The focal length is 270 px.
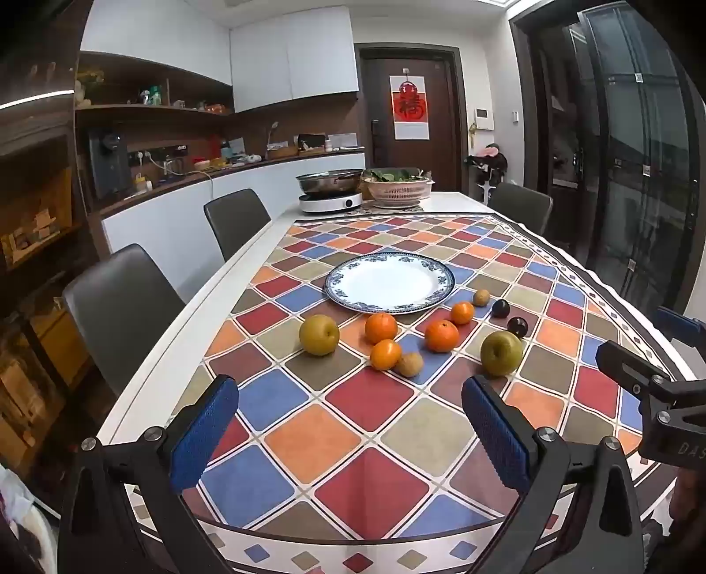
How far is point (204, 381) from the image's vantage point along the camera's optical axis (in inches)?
11.48

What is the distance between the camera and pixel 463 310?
0.334 m

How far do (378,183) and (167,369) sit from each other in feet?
2.751

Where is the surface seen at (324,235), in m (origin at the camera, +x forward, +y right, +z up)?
(0.739, -0.071, 0.180)

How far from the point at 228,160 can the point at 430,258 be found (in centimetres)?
226.0

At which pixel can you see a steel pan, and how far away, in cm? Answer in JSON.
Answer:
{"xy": [330, 183], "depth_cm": 90.0}

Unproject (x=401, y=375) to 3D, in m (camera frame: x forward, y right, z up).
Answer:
(0.283, 0.055, -0.081)

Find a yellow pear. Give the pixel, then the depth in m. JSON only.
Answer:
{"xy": [318, 334], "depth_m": 0.300}

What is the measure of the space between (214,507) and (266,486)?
0.054 metres

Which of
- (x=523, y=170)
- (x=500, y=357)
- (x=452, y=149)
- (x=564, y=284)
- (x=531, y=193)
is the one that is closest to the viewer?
(x=500, y=357)

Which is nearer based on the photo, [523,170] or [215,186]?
[215,186]

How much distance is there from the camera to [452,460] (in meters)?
0.189

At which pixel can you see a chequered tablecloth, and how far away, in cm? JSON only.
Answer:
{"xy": [366, 397], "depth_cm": 26.3}

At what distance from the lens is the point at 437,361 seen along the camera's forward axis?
293mm

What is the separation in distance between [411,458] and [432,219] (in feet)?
2.467

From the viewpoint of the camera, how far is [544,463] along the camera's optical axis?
1.91 inches

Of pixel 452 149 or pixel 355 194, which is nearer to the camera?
pixel 355 194

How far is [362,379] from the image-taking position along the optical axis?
28.4cm

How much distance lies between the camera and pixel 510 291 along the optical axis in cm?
40.5

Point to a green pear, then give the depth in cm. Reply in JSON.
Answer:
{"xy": [501, 353], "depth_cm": 24.2}

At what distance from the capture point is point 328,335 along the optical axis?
1.002ft
